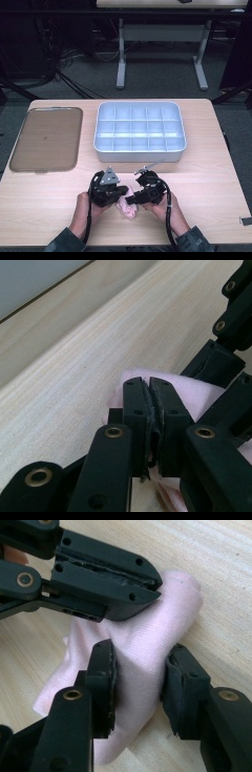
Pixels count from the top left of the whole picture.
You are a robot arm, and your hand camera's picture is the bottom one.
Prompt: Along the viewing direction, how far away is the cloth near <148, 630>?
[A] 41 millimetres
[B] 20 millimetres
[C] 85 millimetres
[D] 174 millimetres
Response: C

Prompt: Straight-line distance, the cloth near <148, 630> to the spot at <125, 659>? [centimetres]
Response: 1.4 centimetres

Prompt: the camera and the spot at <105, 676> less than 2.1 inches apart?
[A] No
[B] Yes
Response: A

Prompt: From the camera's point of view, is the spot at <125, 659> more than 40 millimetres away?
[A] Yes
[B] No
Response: A

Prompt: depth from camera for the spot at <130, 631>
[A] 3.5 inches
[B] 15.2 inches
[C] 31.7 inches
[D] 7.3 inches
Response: A

